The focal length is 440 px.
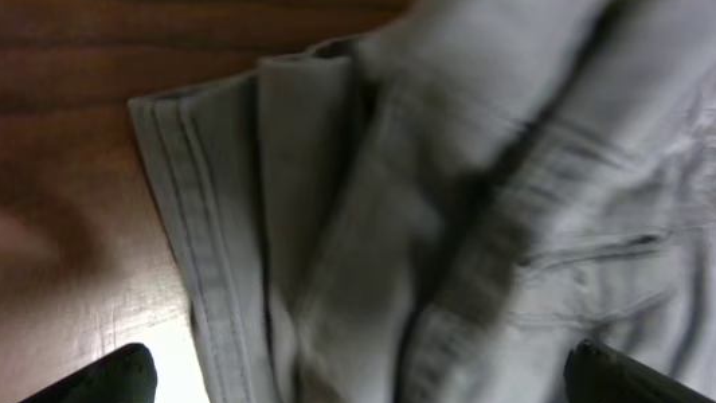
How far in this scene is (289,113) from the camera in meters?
0.133

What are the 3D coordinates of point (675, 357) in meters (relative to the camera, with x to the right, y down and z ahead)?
(0.208, 0.102, 0.279)

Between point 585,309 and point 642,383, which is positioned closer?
point 642,383

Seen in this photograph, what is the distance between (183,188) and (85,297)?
0.123 ft

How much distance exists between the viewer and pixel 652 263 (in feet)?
0.833

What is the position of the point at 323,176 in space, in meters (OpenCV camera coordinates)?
(-0.011, -0.008, 0.140)

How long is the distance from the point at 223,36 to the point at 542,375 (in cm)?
20.2

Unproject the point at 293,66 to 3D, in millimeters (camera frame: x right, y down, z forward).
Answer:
(-19, -40, 132)

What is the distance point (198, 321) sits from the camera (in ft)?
0.423

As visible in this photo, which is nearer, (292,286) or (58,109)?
(58,109)

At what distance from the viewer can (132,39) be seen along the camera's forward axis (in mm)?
113

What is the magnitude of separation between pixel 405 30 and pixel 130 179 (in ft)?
0.321

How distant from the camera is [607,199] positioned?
0.222 metres

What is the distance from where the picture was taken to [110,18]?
0.110 meters

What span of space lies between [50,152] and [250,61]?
0.057 metres

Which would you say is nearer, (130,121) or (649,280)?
(130,121)

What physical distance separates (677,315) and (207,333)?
291 millimetres

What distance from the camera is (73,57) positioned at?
0.107 m

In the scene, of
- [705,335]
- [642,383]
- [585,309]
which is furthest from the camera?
[705,335]

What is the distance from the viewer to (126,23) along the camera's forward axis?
0.112 meters

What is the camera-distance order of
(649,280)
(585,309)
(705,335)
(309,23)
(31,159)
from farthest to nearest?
1. (705,335)
2. (649,280)
3. (585,309)
4. (309,23)
5. (31,159)

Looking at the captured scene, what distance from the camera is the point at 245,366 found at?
137 millimetres

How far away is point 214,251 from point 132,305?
0.085 feet
